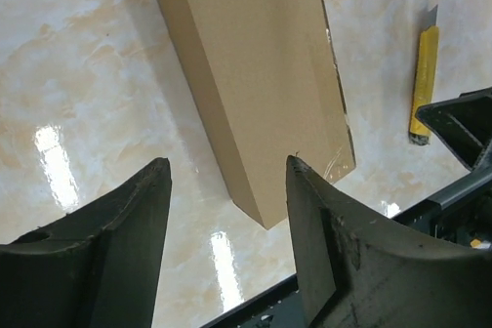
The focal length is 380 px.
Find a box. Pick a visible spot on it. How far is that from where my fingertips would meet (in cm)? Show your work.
Where the fingertips would meet: at (227, 167), depth ≈ 14.9 cm
Box: at (244, 13), depth ≈ 22.5 cm
Forward = object depth - fingertip depth = 22.5 - 14.9 = 7.6 cm
Right of the fingertips ≈ 1.1 cm
Down from the fingertips ≈ -8.1 cm
Distance = √(forward² + right² + down²) = √(7.6² + 1.1² + (-8.1)²) = 11.2 cm
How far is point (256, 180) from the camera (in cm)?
25.7
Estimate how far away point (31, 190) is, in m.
0.24
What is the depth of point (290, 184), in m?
0.14
